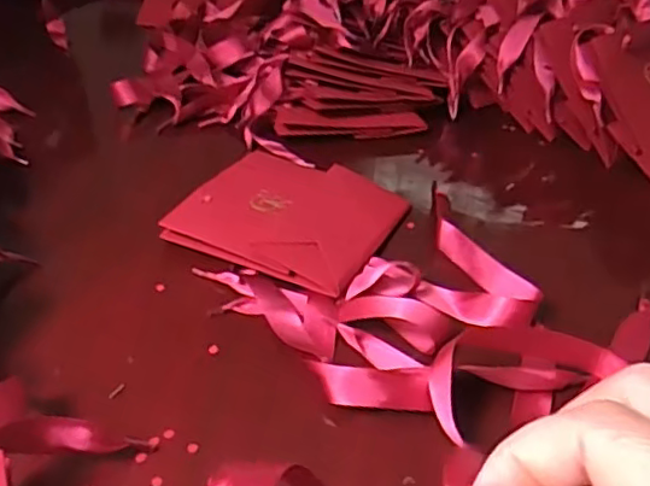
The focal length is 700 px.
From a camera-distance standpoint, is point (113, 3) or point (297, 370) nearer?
point (297, 370)

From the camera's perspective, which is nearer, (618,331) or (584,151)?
(618,331)

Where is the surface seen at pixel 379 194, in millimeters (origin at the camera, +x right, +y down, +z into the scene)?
(42, -37, 548)

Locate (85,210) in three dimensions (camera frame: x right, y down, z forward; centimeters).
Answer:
(-18.3, -2.5, 53.1)

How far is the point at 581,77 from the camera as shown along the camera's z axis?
0.64m

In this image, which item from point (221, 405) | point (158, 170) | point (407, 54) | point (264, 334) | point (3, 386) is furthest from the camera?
point (407, 54)

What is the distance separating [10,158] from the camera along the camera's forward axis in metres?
0.57

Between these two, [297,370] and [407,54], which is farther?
[407,54]

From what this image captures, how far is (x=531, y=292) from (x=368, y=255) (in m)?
0.11

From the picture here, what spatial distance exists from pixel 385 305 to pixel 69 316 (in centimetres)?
19.7

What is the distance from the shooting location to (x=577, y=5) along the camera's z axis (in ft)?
2.23

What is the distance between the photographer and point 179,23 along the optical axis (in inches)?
31.01

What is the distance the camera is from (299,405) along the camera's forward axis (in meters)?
0.38

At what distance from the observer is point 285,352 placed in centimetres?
41.5

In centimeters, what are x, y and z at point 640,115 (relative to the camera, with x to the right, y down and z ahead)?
(27.3, -11.0, 62.1)

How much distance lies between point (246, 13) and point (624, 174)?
463 mm

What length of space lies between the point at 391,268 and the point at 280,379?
0.12 metres

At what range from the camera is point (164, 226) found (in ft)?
1.63

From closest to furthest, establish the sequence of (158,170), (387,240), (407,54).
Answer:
(387,240), (158,170), (407,54)

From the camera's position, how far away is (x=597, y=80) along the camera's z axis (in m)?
0.62

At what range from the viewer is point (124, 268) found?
0.47 metres

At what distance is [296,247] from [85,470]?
0.20m

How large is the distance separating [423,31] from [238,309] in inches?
15.91
